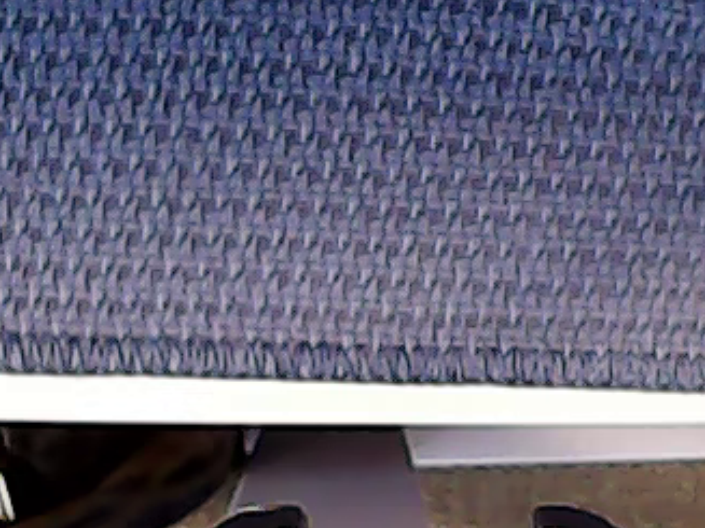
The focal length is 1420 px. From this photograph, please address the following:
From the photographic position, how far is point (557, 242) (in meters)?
0.305

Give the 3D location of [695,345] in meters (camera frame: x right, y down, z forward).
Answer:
(0.076, 0.018, 0.309)

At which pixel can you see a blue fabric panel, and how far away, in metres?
[309,145], 0.302 metres

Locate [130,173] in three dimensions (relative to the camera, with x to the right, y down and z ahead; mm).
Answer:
(-47, -19, 303)

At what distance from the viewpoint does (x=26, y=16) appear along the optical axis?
0.300 metres

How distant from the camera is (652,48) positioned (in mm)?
303

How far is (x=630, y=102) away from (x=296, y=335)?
0.088m

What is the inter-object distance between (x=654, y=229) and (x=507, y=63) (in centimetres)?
4.8

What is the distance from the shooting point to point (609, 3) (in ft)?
0.991

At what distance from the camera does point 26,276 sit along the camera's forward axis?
30.5cm

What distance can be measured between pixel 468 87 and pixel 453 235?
0.032 metres

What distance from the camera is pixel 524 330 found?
306 millimetres

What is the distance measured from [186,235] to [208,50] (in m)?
0.040

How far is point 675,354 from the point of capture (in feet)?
1.015

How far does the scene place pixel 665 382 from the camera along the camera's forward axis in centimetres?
31.1

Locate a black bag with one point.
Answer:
(31, 492)
